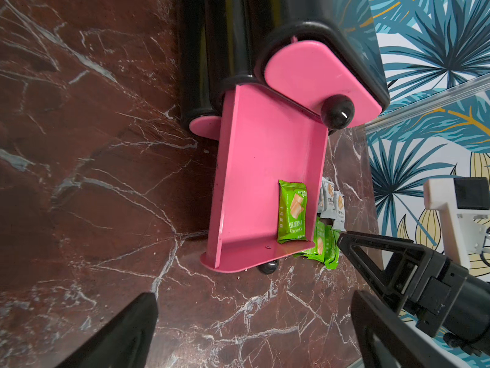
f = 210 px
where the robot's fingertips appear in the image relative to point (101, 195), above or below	below
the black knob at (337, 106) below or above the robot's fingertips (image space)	above
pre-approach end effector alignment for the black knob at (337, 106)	right 3 inches / up 2 inches
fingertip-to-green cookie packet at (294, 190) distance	8 inches
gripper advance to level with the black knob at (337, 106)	5 inches
